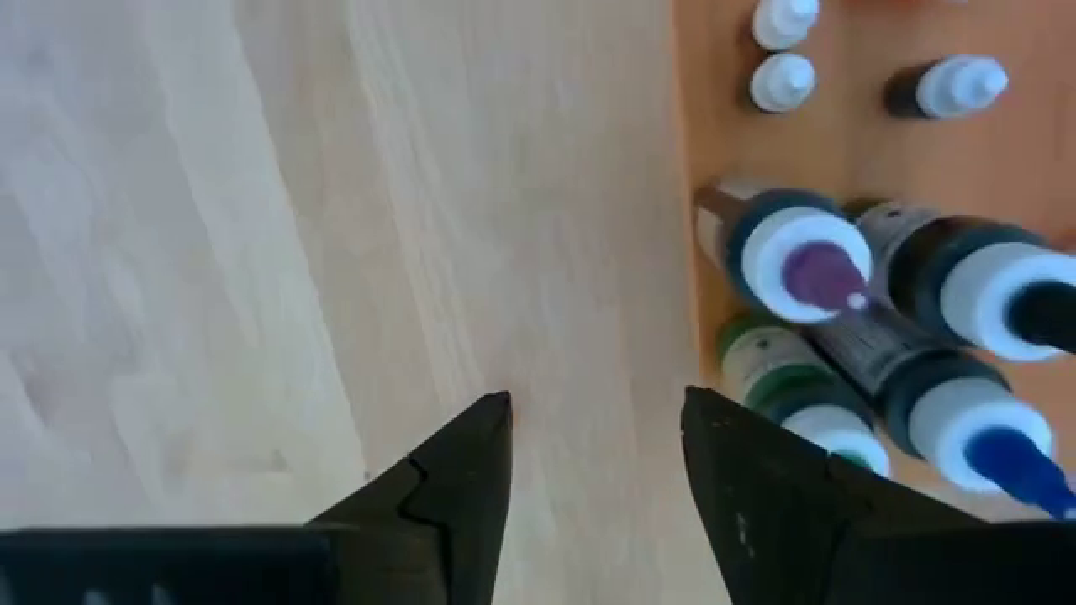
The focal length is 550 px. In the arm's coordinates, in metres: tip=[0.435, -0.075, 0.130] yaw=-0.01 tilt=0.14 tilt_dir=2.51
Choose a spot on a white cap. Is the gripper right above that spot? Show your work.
White cap: pixel (1011, 266)
Going straight down, the gripper lands at: (601, 272)
Gap right in the image ≈ 0.102 m
Gap up in the image ≈ 0.022 m
Image right, in the arm's axes = (cos(yaw), sin(yaw)) = (cos(-0.01), sin(-0.01)) = (1.000, -0.010)
Image up, in the arm's axes = (-sin(yaw), cos(yaw)) = (0.010, 1.000)
Move = gap right × image right + gap up × image up = 0.102 × (1.000, -0.010) + 0.022 × (0.010, 1.000) = (0.102, 0.021) m
Goal = tip + move = (0.435, -0.075) + (0.102, 0.021) = (0.537, -0.054) m
Distance to move = √(0.102² + 0.021²) = 0.104 m
Lined up (within 0.02 m)? 0.104 ≥ 0.02, so no
